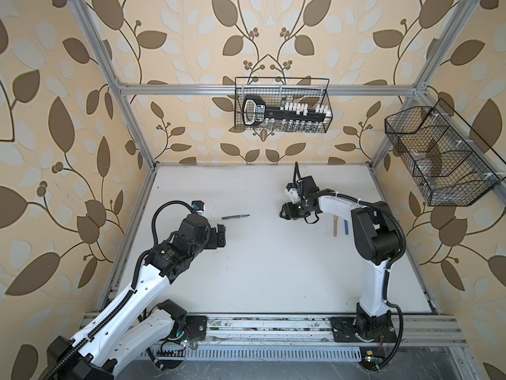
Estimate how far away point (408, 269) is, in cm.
87.8
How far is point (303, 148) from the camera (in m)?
1.188
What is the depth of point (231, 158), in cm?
123.1
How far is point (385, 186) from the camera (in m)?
1.179
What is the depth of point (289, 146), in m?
1.175
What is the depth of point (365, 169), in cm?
121.2
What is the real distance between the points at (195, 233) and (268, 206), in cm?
52.7
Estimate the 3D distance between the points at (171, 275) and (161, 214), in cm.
21.8
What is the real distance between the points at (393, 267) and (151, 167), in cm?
115.1
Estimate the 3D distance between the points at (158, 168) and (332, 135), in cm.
89.5
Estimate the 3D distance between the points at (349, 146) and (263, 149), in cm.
43.3
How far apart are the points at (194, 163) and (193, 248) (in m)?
0.741
